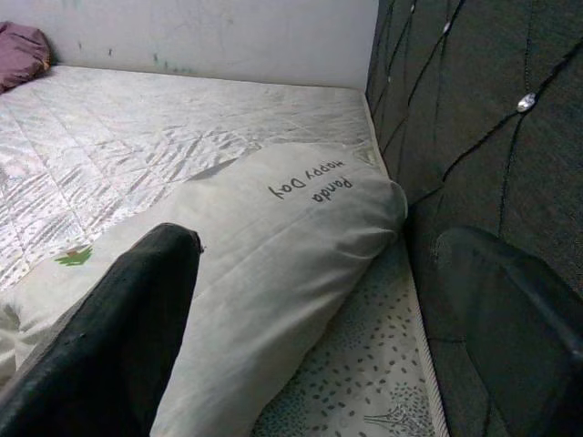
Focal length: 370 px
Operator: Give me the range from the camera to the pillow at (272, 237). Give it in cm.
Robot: 44.1 centimeters
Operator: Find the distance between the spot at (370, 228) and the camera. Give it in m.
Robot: 0.537 meters
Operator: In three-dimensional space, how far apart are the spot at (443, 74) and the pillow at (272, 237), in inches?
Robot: 14.3 inches
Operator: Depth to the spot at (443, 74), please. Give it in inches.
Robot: 22.0 inches
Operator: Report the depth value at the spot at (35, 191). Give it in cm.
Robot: 76.6 centimeters
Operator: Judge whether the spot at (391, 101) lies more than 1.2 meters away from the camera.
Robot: No
